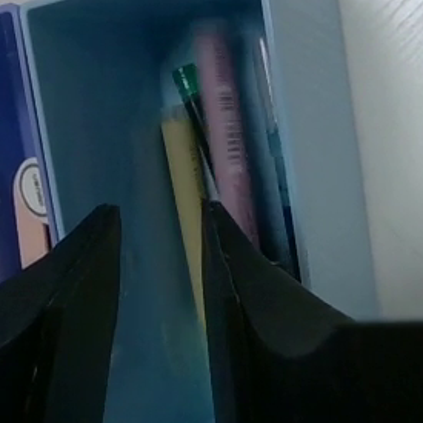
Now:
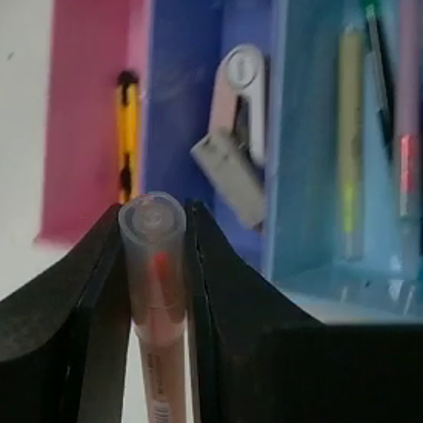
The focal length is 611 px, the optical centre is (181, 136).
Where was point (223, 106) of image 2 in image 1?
[32, 237]
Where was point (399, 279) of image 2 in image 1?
out of view
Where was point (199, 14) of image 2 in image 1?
out of view
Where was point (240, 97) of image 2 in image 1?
[46, 226]
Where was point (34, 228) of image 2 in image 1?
out of view
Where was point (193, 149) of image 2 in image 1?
hidden
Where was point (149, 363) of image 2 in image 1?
moved
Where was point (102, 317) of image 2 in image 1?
on the gripper
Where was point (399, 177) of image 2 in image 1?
hidden
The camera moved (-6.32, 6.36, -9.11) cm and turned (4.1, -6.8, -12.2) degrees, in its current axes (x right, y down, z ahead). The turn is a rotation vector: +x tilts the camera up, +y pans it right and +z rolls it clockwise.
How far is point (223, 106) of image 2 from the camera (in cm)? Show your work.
In image 1: (32, 237)
Lens distortion: small
Without the rotation = (32, 237) rotated by (-4.1, 6.8, 12.2) degrees = (83, 253)
Parallax in y = 253 - 106 = 147 px
Pixels from centre = 253 - 136 = 117 px
Depth = (focal length * move down - pixels from centre * move ahead) / parallax = (611 * 6.36 - 117 * (-9.11)) / 147 = (3885.96 - (-1065.87)) / 147 = 4951.83 / 147 = 33.7 cm
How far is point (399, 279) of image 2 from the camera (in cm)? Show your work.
In image 1: out of view, so can't triangulate
Depth by eye: about 29.3 cm
